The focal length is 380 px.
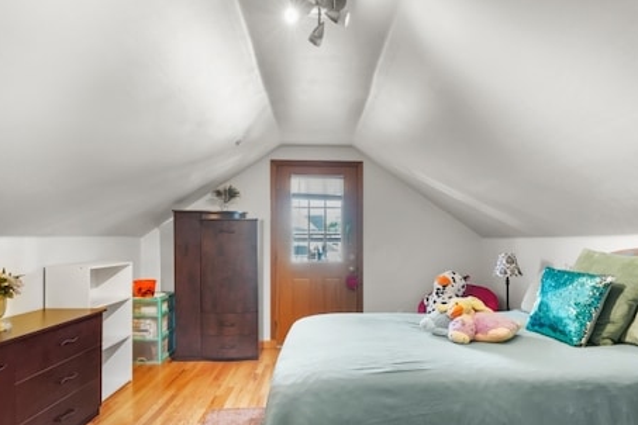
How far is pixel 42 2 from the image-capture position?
1298mm

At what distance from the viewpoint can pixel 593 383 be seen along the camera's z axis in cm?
131

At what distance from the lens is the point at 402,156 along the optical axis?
3548 millimetres

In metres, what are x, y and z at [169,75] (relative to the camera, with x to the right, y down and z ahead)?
(-0.74, -0.68, 2.01)

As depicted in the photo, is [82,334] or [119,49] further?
[82,334]

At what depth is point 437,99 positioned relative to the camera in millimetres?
2285

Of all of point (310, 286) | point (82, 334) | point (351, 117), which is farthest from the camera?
point (310, 286)

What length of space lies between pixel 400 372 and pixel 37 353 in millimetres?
1939

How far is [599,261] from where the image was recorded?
201cm

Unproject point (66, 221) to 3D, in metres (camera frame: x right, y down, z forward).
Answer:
(-1.77, 0.08, 2.79)

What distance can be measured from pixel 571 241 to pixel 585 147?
1.32m

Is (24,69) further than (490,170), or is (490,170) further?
(490,170)

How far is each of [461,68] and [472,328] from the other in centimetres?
130

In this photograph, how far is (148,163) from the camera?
2710 mm

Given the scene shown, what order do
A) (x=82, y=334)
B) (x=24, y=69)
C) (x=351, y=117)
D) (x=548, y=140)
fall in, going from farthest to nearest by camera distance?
(x=351, y=117) > (x=82, y=334) > (x=548, y=140) > (x=24, y=69)

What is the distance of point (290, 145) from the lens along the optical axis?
14.4 feet

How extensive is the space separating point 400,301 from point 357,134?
77.1 inches

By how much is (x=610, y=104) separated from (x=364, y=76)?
147 centimetres

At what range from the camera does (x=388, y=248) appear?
4344 millimetres

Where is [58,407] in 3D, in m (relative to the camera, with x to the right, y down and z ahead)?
(-1.49, 1.13, 2.18)

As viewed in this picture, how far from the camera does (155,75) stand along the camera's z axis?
194 cm

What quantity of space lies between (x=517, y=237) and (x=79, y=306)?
3.76 m

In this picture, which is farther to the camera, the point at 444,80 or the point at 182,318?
the point at 182,318
